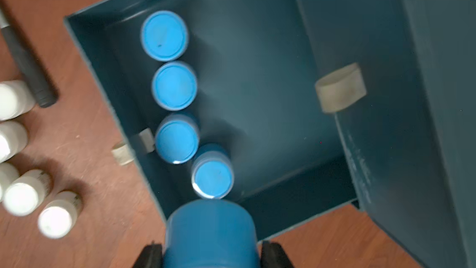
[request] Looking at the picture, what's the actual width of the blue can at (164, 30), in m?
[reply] That'd be about 0.034 m.
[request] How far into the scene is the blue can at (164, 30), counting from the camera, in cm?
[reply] It's 20.0 cm away.
